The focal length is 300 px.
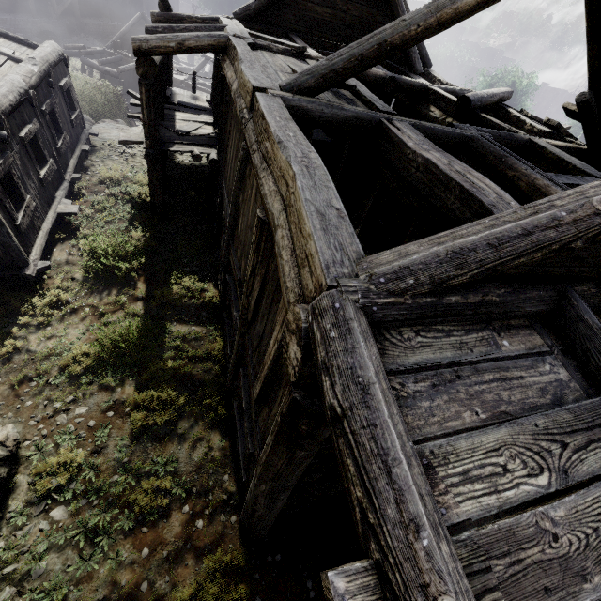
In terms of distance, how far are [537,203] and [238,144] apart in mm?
5905

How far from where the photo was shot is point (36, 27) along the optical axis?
3034 centimetres

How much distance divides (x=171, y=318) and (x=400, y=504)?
787 centimetres

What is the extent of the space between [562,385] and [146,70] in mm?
10830

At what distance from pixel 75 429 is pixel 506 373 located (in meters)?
7.24

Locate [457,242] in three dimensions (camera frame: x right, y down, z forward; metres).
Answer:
(1.08, -0.40, 2.07)

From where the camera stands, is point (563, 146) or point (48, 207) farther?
point (48, 207)

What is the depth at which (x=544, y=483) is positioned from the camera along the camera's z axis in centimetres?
176

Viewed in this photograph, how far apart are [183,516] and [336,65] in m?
8.15

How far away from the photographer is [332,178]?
13.9 m

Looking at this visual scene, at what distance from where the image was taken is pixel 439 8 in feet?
15.2

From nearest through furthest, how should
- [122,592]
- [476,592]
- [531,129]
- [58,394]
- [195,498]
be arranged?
1. [476,592]
2. [122,592]
3. [195,498]
4. [58,394]
5. [531,129]

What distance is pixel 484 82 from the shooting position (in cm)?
3484

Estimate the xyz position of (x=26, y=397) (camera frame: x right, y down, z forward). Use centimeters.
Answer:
(-559, 198, 614)

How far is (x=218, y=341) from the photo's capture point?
25.7ft

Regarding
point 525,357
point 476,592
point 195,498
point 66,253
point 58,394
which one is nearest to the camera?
point 476,592

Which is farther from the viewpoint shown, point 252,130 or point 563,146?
point 563,146

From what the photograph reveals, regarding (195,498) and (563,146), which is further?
(563,146)

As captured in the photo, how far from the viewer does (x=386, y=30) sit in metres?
4.73

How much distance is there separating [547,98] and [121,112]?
283ft

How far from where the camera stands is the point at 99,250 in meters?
8.38

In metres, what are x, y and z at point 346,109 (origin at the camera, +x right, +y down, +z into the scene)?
(0.79, -3.32, 5.22)

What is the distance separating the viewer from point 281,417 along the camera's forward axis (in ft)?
9.02
